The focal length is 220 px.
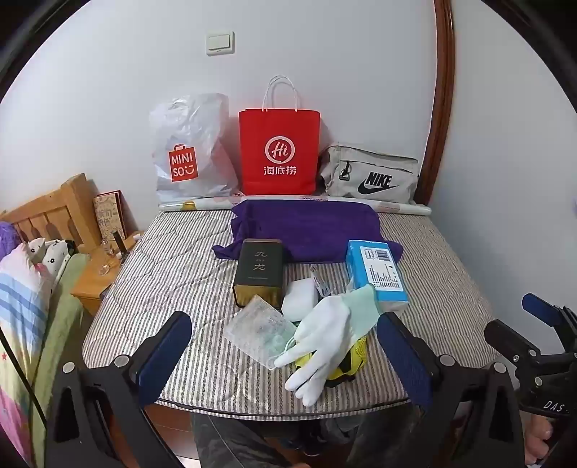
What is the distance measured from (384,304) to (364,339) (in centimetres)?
7.2

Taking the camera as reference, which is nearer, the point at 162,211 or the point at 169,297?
the point at 169,297

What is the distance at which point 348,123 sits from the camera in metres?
0.652

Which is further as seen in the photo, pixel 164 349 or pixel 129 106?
pixel 129 106

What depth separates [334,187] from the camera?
661mm

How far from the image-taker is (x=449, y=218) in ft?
2.206

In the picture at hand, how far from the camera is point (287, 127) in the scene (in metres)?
0.550

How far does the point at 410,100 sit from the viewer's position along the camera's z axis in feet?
1.901

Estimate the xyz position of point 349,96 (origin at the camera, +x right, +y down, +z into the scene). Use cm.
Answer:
(21.5, -51.3, 58.7)

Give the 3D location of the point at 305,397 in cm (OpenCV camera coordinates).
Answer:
(2.6, 18.7, 23.3)

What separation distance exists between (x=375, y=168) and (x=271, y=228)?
1.251 feet

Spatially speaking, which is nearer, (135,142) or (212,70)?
(212,70)

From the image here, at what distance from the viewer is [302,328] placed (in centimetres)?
28.2

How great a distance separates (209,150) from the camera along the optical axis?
1.719ft

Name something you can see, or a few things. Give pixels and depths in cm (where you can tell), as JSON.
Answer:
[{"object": "white glove", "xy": [320, 342], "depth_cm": 26.8}, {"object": "clear packet", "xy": [258, 329]}, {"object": "red paper bag", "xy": [280, 151], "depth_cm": 59.3}, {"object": "purple towel", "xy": [307, 226], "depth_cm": 56.3}, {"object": "striped mattress", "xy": [173, 273], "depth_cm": 42.8}, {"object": "rolled poster", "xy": [396, 207], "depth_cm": 64.0}]

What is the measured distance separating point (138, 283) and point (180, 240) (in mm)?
161

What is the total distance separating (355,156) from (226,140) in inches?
16.28

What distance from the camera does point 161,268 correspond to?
1.434 ft
